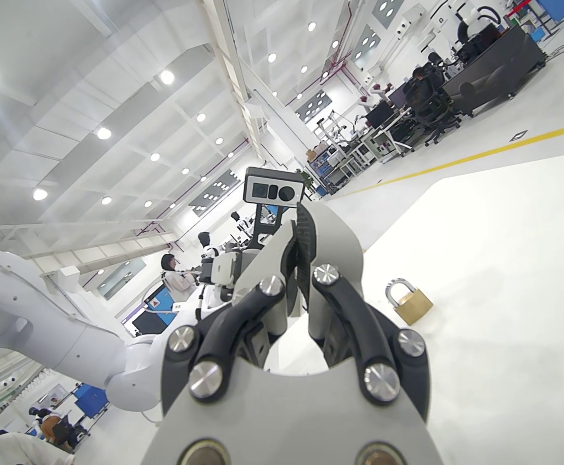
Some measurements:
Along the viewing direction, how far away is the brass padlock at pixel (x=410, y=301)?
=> Approximately 12.2 inches.
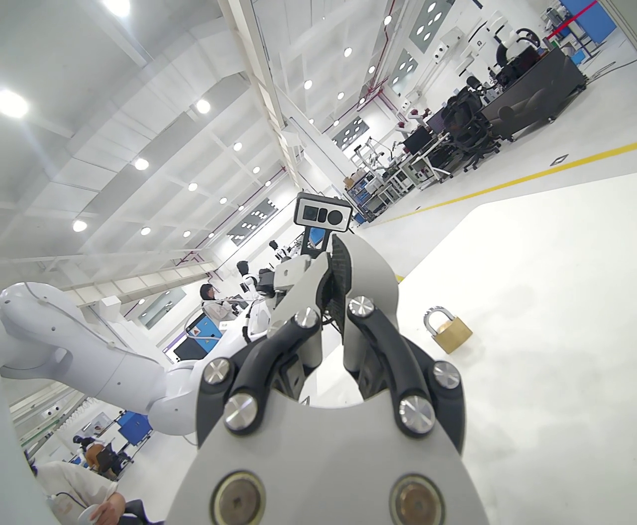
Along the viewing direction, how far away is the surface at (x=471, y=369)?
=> Approximately 10.2 inches.
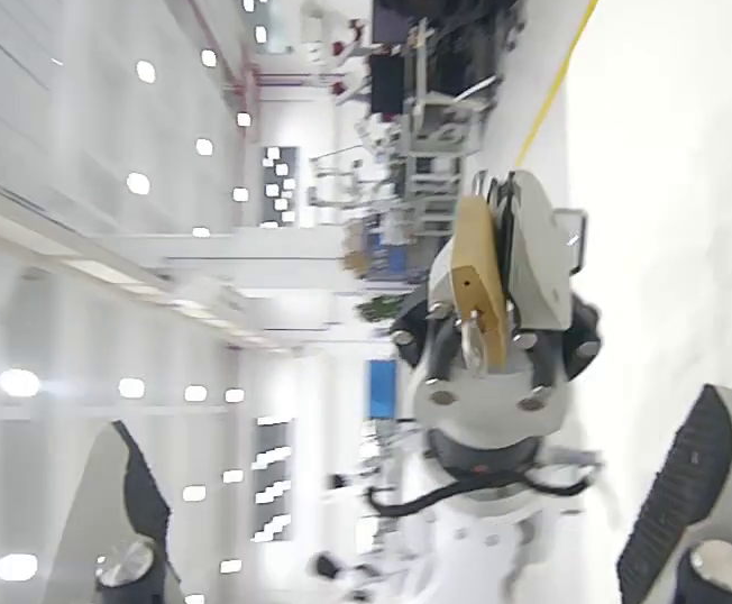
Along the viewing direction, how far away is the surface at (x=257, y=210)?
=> Approximately 279.3 inches.
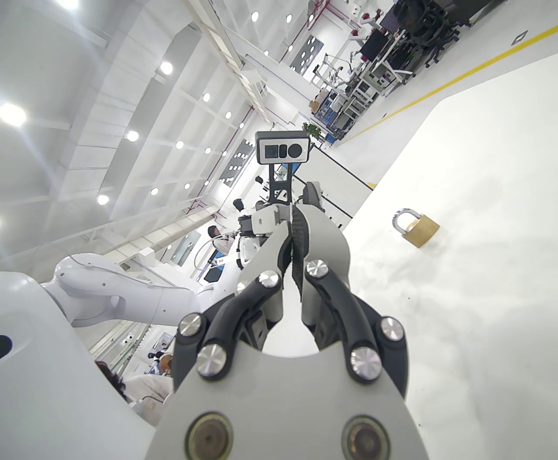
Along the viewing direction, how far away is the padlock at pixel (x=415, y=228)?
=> Approximately 11.5 inches.
